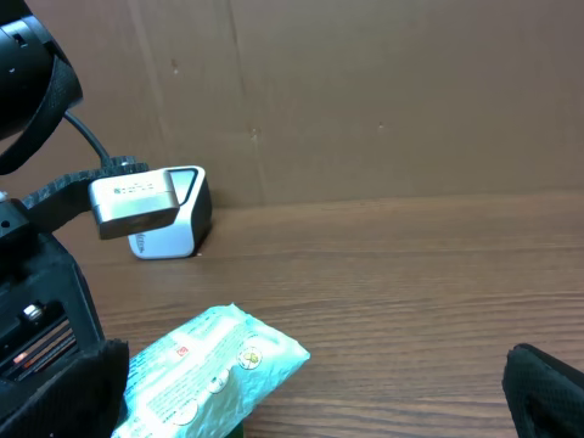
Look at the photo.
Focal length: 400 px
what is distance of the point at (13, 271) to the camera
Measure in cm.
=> About 18.4 centimeters.
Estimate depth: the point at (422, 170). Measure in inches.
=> About 23.1 inches.
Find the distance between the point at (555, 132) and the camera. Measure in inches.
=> About 20.9 inches.
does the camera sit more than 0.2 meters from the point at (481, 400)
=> Yep.
